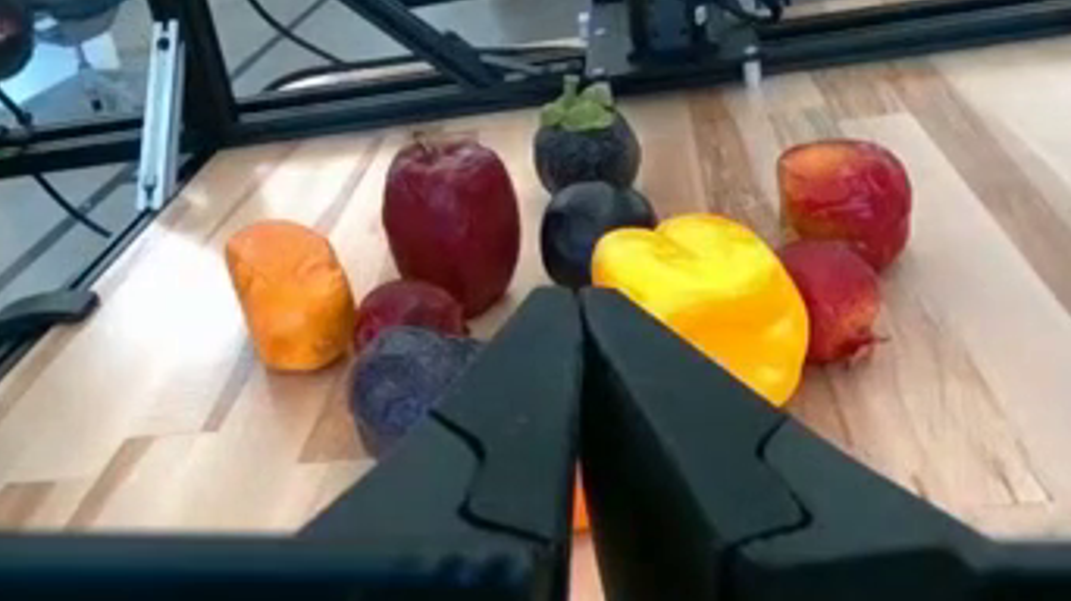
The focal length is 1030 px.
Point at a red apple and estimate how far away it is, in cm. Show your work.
Location: (843, 183)
Edges: (781, 206), (909, 206)
Span in the image = 909 − 781 = 128 px
Real span ≈ 5.4 cm
Distance from the camera = focal length × real span ÷ span in the image = 1030 × 5.4 ÷ 128 = 43.5 cm
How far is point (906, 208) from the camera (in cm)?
44.5
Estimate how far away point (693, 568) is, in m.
0.07
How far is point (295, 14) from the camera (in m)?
0.90
